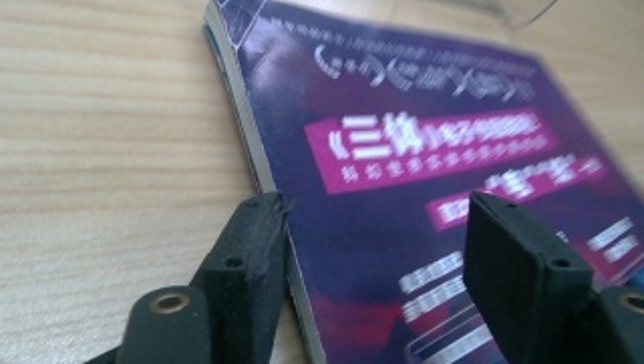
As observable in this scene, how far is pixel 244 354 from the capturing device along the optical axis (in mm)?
68

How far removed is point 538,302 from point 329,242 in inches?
2.11

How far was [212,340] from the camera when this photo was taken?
6.1 centimetres

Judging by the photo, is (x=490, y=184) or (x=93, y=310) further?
(x=490, y=184)

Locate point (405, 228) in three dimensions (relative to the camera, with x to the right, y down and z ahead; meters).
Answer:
(0.024, 0.013, 0.125)

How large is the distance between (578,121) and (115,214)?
213 mm

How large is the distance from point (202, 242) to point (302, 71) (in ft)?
0.215

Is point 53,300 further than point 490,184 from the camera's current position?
No

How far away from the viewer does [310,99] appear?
0.452 ft

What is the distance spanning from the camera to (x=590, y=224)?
0.167m

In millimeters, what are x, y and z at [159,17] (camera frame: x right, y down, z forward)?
(-55, -56, 152)

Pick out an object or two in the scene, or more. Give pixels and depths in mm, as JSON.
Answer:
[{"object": "magazine", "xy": [429, 151], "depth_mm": 150}]

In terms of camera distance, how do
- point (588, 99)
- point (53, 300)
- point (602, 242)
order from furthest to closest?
1. point (588, 99)
2. point (602, 242)
3. point (53, 300)

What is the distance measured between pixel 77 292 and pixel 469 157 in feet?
0.425

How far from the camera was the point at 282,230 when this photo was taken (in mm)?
96

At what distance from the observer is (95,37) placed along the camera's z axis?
0.446ft

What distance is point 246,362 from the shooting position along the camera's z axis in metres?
0.068

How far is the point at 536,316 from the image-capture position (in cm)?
6.9
